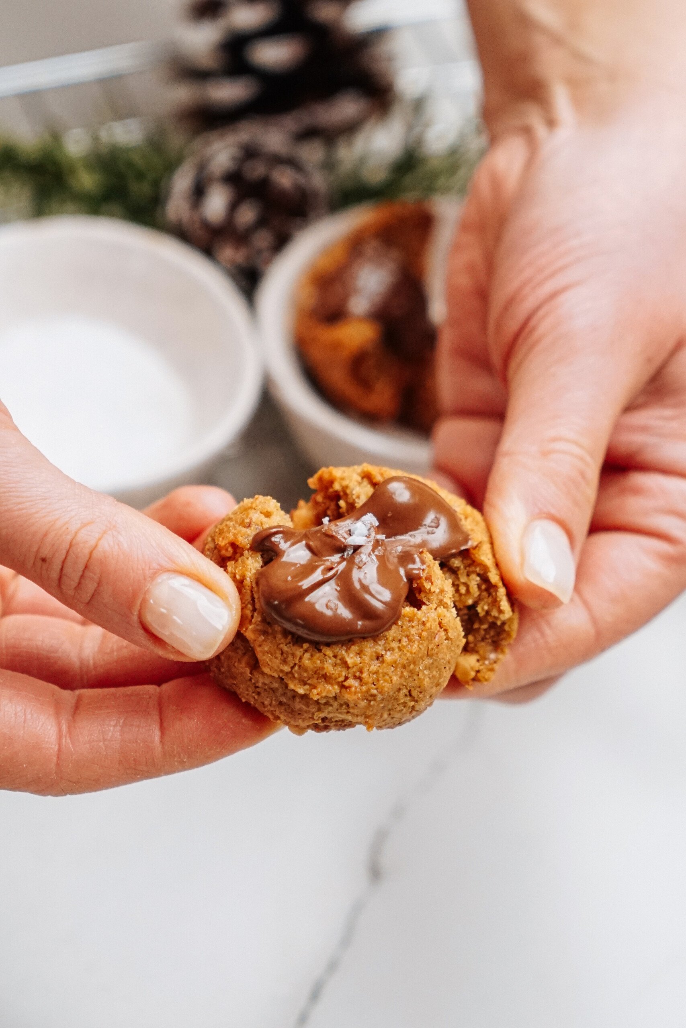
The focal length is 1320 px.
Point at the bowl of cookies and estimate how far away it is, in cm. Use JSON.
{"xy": [359, 331], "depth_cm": 34.4}
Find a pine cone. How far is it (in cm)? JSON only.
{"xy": [245, 197], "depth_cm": 36.9}
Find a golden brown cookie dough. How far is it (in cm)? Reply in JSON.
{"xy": [372, 665], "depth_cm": 22.3}
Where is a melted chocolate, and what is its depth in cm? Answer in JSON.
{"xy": [355, 563], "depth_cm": 22.3}
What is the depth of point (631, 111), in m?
0.293
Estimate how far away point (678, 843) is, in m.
0.289
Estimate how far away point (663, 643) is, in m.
0.318
